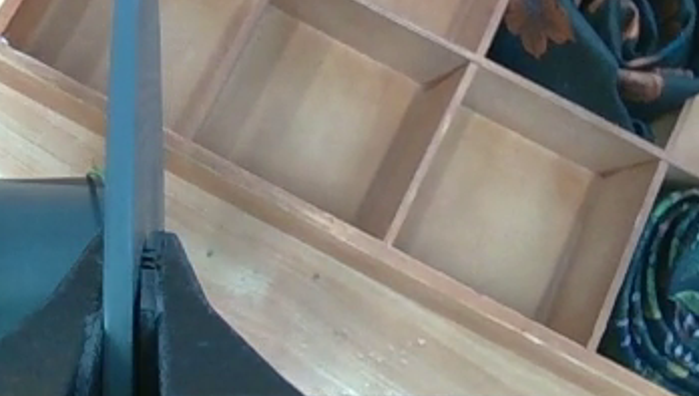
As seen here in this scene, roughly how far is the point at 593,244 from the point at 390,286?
8.5 cm

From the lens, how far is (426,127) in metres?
0.358

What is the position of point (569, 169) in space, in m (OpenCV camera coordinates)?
(0.093, -0.013, 0.406)

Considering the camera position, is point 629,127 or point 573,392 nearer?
point 629,127

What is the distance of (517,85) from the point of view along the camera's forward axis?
357 mm

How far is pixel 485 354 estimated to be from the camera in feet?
1.275

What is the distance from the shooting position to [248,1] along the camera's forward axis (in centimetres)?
37.9

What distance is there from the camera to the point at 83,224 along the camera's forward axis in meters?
0.162

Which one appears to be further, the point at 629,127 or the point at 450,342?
the point at 450,342

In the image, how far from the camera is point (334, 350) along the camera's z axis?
1.224ft

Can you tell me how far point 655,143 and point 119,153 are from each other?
30.4 centimetres

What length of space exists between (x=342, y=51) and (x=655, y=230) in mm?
144

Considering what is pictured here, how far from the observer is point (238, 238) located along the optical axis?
1.210 feet

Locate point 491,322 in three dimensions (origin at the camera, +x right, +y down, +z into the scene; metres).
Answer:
(0.052, 0.047, 0.355)

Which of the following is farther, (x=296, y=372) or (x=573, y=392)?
(x=573, y=392)

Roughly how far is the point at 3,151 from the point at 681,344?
0.275 metres

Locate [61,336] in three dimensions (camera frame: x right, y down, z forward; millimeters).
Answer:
(-32, 15, 93)

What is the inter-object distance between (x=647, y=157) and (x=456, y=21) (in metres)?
0.098

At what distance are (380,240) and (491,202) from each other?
79mm

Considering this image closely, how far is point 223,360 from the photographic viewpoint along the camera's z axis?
89mm

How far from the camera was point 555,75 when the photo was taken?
0.351 m
